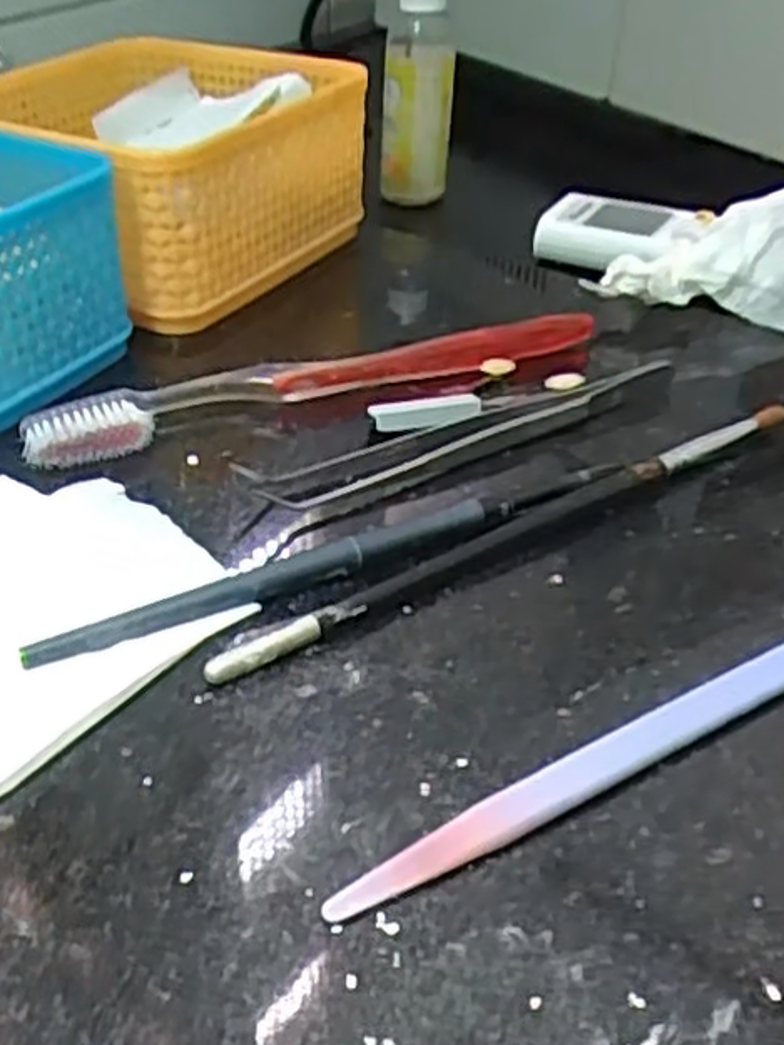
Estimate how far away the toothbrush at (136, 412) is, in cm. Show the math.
Edges: (22, 445), (595, 322)
Real span across the view ≈ 18.2 cm
Apparent span = √((595 − 22)² + (445 − 322)²) = 586 px
Focal length ≈ 1050 px
Distance from the camera = focal length × real span ÷ apparent span = 1050 × 18.2 ÷ 586 = 32.6 cm
